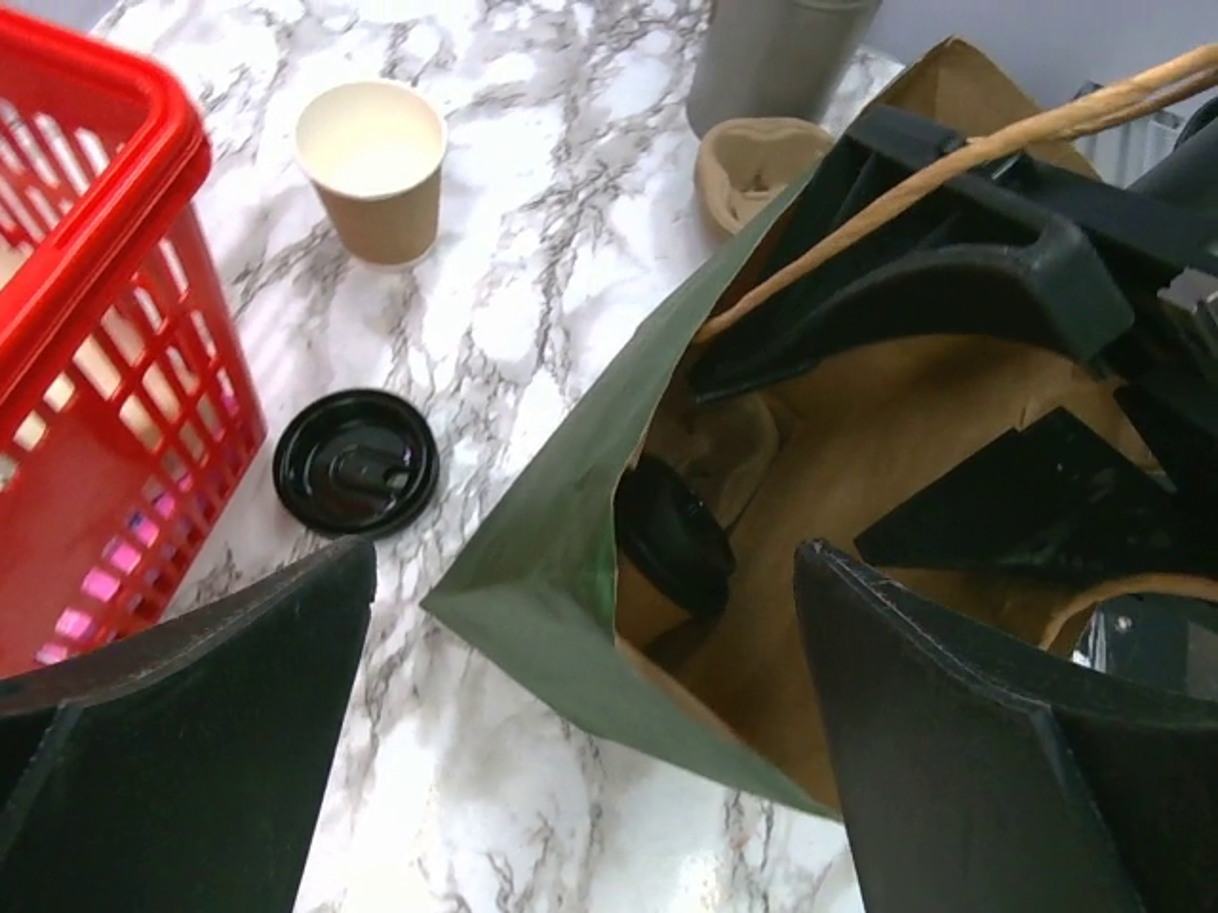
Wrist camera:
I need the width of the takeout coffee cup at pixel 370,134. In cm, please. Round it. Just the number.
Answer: 8
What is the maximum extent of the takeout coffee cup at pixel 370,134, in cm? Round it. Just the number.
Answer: 11
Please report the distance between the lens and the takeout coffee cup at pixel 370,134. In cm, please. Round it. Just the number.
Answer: 44
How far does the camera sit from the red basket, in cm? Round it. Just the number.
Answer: 30
